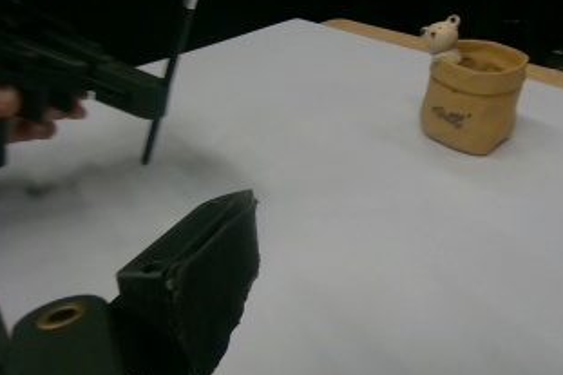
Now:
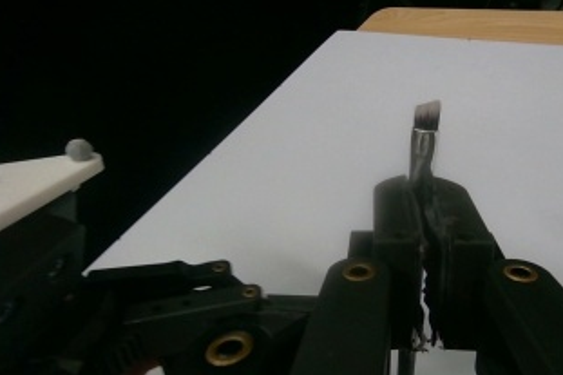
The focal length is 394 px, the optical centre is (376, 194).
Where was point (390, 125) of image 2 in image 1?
[297, 68]
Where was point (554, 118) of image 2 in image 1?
[401, 84]
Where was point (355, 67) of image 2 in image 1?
[295, 38]
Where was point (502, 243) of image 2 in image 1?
[325, 129]
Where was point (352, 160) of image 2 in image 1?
[259, 79]
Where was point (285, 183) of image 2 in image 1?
[206, 82]
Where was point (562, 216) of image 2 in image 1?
[370, 124]
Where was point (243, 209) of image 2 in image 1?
hidden
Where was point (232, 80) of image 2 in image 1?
hidden
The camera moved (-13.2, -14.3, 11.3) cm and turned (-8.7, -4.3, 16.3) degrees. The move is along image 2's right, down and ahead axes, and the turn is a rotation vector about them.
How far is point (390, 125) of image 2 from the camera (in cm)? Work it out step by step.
In image 1: (297, 68)
Lens distortion: small
Corrected for the turn = (297, 68) rotated by (8.7, 4.3, -16.3) degrees = (281, 27)
Parallax in x = 281 − 390 = -109 px
Pixels from centre = 281 − 376 = -95 px
Depth = (focal length × move right − pixels from centre × move ahead) / parallax = (394 × (-13.2) − (-95) × 11.3) / (-109) = (-5200.8 − (-1073.5)) / (-109) = -4127.3 / (-109) = 37.9 cm
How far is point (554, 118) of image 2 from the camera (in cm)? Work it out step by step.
In image 1: (401, 84)
Lens distortion: small
Corrected for the turn = (401, 84) rotated by (8.7, 4.3, -16.3) degrees = (390, 9)
Parallax in x = 390 − 554 = -164 px
Pixels from centre = 390 − 376 = 14 px
Depth = (focal length × move right − pixels from centre × move ahead) / parallax = (394 × (-13.2) − 14 × 11.3) / (-164) = (-5200.8 − 158.2) / (-164) = -5359 / (-164) = 32.7 cm
